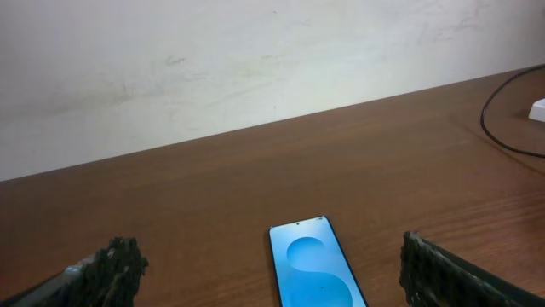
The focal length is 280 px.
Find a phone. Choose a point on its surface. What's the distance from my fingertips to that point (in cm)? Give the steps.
Where the fingertips would meet: at (270, 252), depth: about 9.5 cm
Phone: at (317, 282), depth: about 26.6 cm
Ahead = object depth - fingertip depth = 26.6 - 9.5 = 17.1 cm
Right of the fingertips: about 4.4 cm
Down from the fingertips: about 9.0 cm
Distance = sqrt(ahead^2 + right^2 + down^2) = sqrt(17.1^2 + 4.4^2 + 9.0^2) = 19.8 cm
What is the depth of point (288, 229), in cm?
33.2
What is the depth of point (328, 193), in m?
0.392
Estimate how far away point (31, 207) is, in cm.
46.7
